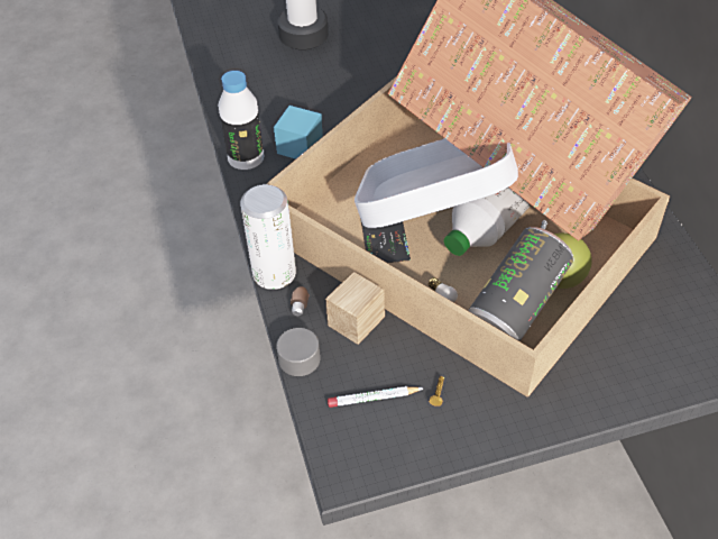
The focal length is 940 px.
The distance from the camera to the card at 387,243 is 1.2 metres.
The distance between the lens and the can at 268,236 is 1.1 metres.
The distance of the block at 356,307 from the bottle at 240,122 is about 0.3 metres.
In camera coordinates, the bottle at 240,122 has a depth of 1.2 metres.
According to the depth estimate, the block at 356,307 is 1.1 metres from the camera.
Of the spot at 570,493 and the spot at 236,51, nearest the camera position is the spot at 236,51.
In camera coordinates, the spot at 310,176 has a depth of 1.2 metres.
